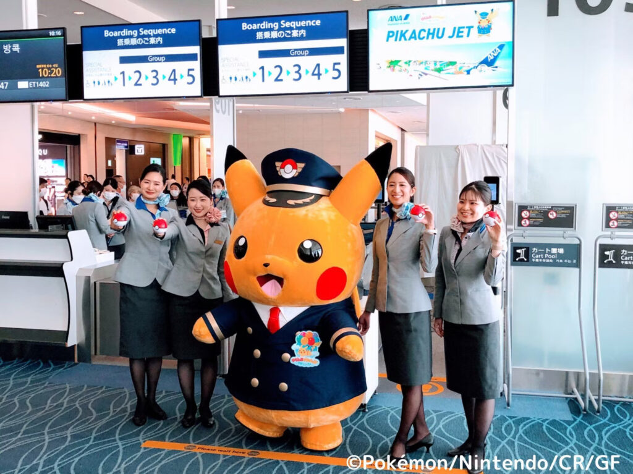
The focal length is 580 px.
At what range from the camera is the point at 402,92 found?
4539mm

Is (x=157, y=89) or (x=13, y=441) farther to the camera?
(x=157, y=89)

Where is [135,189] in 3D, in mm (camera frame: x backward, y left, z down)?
(-9031, 2814, -738)

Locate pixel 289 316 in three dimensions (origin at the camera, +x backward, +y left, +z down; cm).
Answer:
(-329, 15, 45)

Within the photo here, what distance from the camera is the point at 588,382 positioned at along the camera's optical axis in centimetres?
438

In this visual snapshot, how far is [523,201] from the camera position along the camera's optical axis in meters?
4.54

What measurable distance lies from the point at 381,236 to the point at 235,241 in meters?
0.84

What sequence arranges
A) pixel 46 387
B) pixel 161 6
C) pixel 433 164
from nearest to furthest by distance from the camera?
pixel 46 387, pixel 433 164, pixel 161 6

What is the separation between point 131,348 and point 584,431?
3010 millimetres

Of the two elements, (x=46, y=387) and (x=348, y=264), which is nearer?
(x=348, y=264)

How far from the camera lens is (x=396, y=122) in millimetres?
20328

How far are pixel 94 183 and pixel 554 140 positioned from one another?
645cm

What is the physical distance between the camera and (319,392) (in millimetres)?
3266

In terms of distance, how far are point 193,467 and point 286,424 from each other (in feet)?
1.86

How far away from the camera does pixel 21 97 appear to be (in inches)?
207

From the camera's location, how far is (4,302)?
17.7ft

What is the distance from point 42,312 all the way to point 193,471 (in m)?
2.82

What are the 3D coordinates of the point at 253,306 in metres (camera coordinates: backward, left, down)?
(-3.43, 0.37, 0.41)

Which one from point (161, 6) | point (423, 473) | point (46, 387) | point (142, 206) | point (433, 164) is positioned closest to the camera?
point (423, 473)

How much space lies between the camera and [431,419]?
3986mm

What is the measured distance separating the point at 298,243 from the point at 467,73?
6.94 ft

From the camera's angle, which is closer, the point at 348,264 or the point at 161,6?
the point at 348,264

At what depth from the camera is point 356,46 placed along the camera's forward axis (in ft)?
15.1
